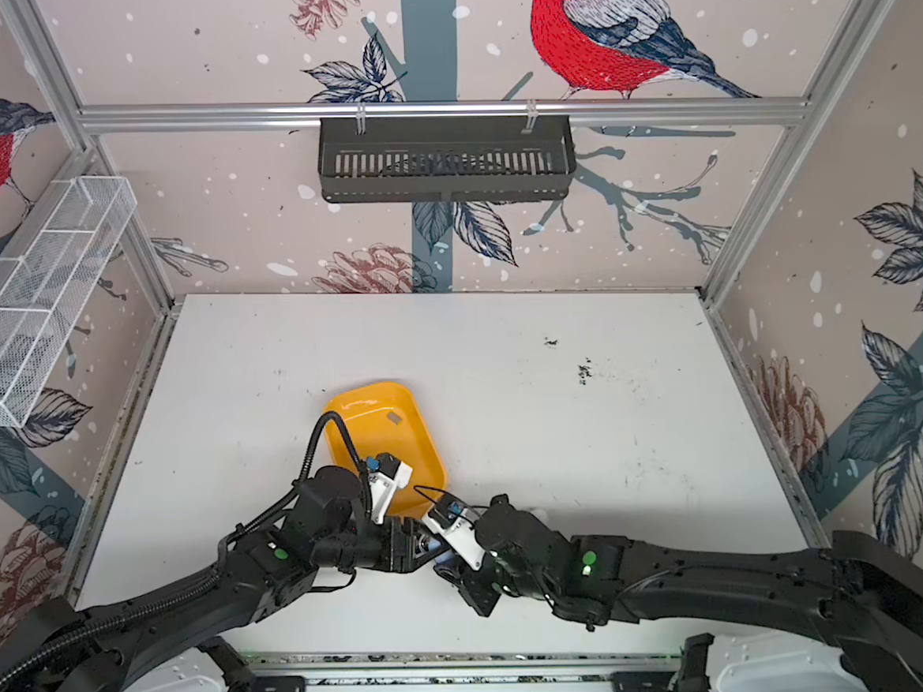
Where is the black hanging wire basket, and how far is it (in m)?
(444, 159), 1.058 m
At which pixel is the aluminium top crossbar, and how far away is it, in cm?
(65, 115), 92.6 cm
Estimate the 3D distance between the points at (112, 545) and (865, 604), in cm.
95.9
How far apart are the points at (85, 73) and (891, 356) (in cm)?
125.9
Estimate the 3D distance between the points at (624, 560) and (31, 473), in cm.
83.1
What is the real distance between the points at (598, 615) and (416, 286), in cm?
81.4
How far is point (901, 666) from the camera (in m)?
0.411
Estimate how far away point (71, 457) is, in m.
0.963
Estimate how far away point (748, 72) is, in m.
0.906
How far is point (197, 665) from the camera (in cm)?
62.5
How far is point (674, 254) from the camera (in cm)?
120.5
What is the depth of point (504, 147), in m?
0.965
